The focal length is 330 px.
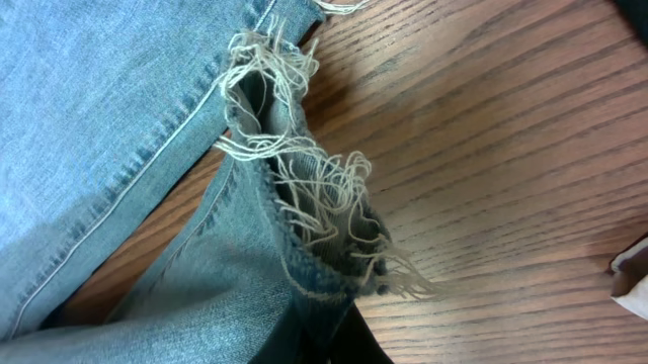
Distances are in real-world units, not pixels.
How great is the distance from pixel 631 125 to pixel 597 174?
0.91 inches

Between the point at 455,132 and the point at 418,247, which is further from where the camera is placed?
the point at 418,247

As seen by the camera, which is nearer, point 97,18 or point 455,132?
point 455,132

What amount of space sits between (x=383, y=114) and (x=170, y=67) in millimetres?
122

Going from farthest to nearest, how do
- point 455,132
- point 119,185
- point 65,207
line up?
point 65,207, point 119,185, point 455,132

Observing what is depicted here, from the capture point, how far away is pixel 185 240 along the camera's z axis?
21.6cm

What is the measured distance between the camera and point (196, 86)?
7.22 inches

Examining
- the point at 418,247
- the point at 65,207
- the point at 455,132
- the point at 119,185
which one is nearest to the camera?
the point at 455,132

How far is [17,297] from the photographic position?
0.287 metres

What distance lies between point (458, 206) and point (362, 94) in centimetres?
7.5

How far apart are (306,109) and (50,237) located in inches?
9.19

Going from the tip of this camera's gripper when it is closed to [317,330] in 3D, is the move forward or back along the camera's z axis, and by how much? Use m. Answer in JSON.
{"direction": "back", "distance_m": 0.027}

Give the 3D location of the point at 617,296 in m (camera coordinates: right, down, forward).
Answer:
(0.129, 0.051, 0.142)

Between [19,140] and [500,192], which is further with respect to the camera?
[19,140]

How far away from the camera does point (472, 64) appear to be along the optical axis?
14.6cm

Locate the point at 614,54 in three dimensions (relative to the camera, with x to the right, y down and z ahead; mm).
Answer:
(119, -51, 132)

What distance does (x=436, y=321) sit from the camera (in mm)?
190

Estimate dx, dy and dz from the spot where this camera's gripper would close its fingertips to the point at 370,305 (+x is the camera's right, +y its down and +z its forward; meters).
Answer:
(0.030, 0.041, 0.104)

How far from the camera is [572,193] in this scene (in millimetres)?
152

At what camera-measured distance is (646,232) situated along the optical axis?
0.148 metres

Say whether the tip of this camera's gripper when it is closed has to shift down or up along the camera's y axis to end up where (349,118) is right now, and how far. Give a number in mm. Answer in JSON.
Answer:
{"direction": "up", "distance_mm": 67}

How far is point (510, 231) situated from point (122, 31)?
23.7 centimetres

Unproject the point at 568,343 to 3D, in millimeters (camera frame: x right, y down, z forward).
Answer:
(132, 87, 174)

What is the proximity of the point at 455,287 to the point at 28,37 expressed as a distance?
0.297 m

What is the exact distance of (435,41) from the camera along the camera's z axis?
14.8cm

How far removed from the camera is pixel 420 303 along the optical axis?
0.622 feet

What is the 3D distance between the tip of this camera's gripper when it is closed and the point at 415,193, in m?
0.095
